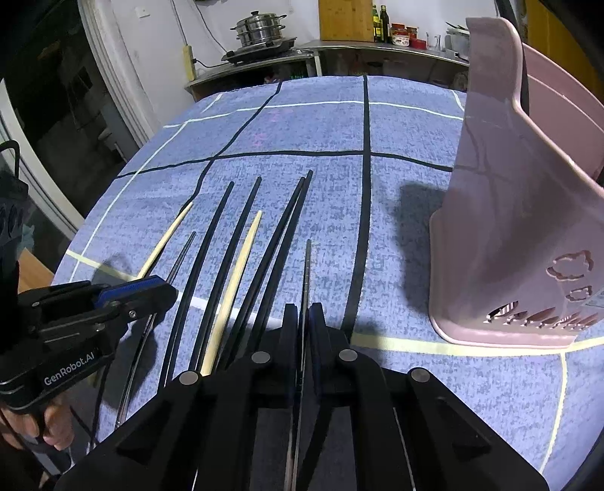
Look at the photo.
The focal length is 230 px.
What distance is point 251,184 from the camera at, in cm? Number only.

19.8

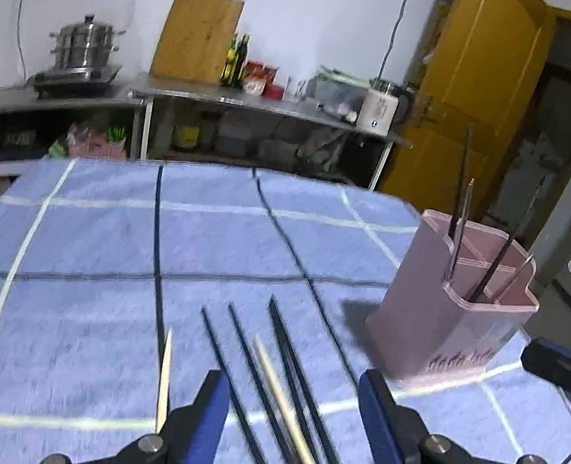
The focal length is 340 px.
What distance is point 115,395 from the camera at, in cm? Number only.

20.5

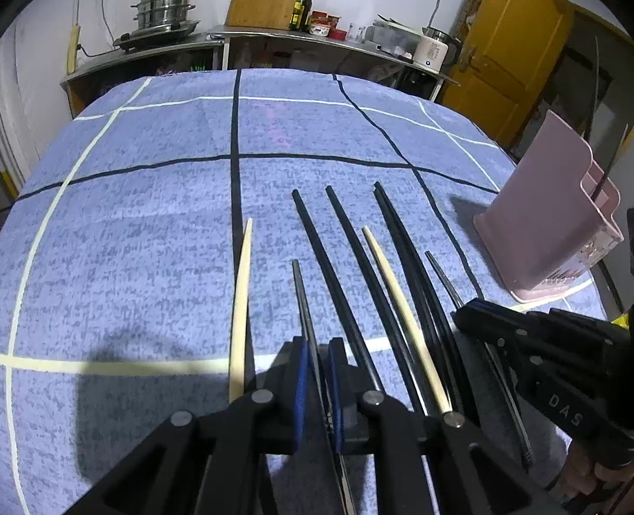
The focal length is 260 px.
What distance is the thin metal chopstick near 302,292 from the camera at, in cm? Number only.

14.1

